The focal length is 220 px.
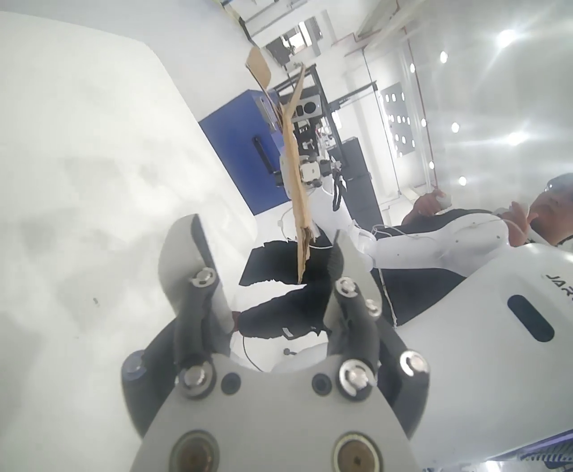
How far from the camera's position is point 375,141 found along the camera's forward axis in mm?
6141

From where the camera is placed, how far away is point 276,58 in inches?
232.95

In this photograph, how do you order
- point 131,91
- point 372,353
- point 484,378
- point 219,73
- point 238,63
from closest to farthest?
point 372,353, point 484,378, point 131,91, point 219,73, point 238,63

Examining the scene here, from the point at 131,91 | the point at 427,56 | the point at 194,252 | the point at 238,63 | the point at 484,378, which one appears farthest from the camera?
the point at 427,56

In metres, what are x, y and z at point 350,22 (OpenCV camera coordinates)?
(1.970, -5.878, 5.477)

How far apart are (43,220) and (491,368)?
1.869ft

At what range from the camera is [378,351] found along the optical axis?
0.066 metres

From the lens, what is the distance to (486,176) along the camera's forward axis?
15.079ft

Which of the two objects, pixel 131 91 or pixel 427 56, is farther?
pixel 427 56

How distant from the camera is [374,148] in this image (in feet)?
20.346

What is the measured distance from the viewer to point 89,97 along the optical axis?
32.3 cm

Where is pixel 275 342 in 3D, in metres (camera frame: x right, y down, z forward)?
(-0.022, 0.970, 1.928)

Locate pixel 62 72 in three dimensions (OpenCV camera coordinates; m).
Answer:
(-0.328, -0.247, 0.286)

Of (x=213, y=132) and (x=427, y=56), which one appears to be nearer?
(x=213, y=132)

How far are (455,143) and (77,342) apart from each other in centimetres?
722.7

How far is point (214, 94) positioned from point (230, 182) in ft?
7.973

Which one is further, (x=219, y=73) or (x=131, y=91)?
(x=219, y=73)

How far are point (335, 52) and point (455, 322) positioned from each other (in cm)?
785.6

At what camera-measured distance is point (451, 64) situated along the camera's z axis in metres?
4.508

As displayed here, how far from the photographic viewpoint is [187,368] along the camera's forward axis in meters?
0.061

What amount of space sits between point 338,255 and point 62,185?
344 mm

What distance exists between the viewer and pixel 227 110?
2.302ft

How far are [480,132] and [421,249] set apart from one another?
6.150 m
